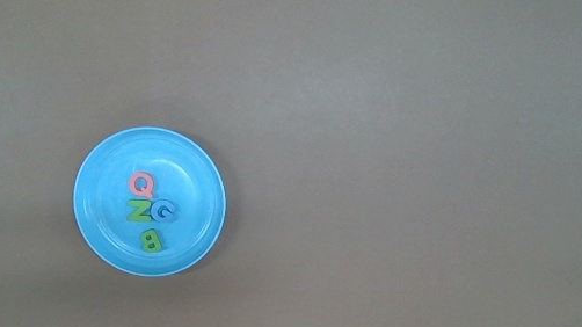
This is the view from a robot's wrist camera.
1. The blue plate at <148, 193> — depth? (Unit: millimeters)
Approximately 600mm.
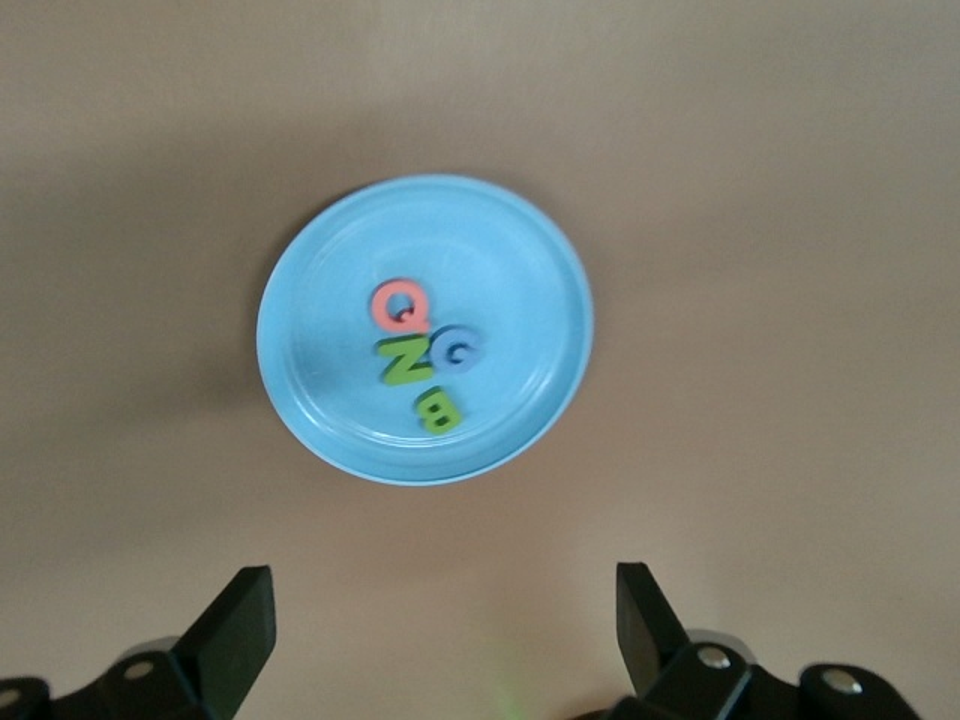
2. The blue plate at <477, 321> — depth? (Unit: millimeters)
Approximately 364mm.
